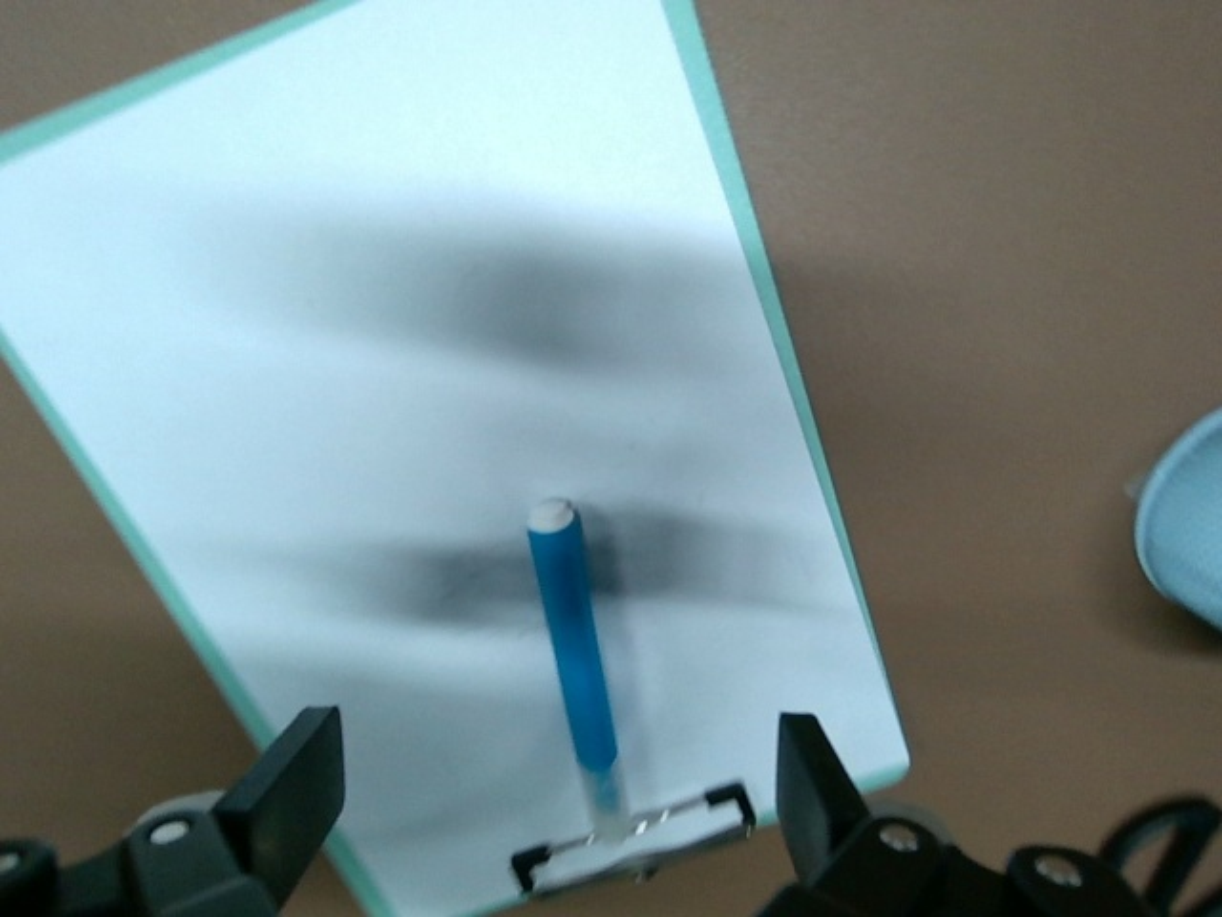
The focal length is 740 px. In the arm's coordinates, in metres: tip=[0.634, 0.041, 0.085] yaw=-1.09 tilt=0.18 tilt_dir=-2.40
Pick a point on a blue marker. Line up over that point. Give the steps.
Blue marker: at (575, 642)
Going straight down, the gripper lands at: (567, 578)
Error right in the image: about 0.002 m
Error up in the image: about -0.025 m
Image right, in the arm's axes = (cos(yaw), sin(yaw)) = (cos(-1.09), sin(-1.09)) = (0.462, -0.887)
Image up, in the arm's axes = (-sin(yaw), cos(yaw)) = (0.887, 0.462)
Move = error right * image right + error up * image up = 0.002 * (0.462, -0.887) + (-0.025) * (0.887, 0.462) = (-0.021, -0.013) m
New position = tip + move = (0.634, 0.041) + (-0.021, -0.013) = (0.613, 0.028) m
Distance to move = sqrt((-0.021)^2 + (-0.013)^2) = 0.025 m
Lined up before moving (within 0.02 m)? 0.025 >= 0.02, so no
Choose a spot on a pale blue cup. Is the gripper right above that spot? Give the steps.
Pale blue cup: at (1188, 526)
Going straight down, the gripper lands at: (567, 578)
Error right in the image: about 0.198 m
Error up in the image: about 0.015 m
Image right, in the arm's axes = (cos(yaw), sin(yaw)) = (cos(-1.09), sin(-1.09)) = (0.462, -0.887)
Image up, in the arm's axes = (-sin(yaw), cos(yaw)) = (0.887, 0.462)
Move = error right * image right + error up * image up = 0.198 * (0.462, -0.887) + 0.015 * (0.887, 0.462) = (0.105, -0.169) m
New position = tip + move = (0.634, 0.041) + (0.105, -0.169) = (0.739, -0.128) m
Distance to move = sqrt(0.105^2 + (-0.169)^2) = 0.199 m
Lined up (within 0.02 m)? 0.199 >= 0.02, so no
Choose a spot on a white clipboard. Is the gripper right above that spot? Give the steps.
White clipboard: at (422, 362)
Going straight down, the gripper lands at: (567, 578)
Error right in the image: about -0.042 m
Error up in the image: about 0.068 m
Image right, in the arm's axes = (cos(yaw), sin(yaw)) = (cos(-1.09), sin(-1.09)) = (0.462, -0.887)
Image up, in the arm's axes = (-sin(yaw), cos(yaw)) = (0.887, 0.462)
Move = error right * image right + error up * image up = -0.042 * (0.462, -0.887) + 0.068 * (0.887, 0.462) = (0.041, 0.069) m
New position = tip + move = (0.634, 0.041) + (0.041, 0.069) = (0.675, 0.110) m
Distance to move = sqrt(0.041^2 + 0.069^2) = 0.080 m
Lined up (within 0.02 m)? 0.080 >= 0.02, so no
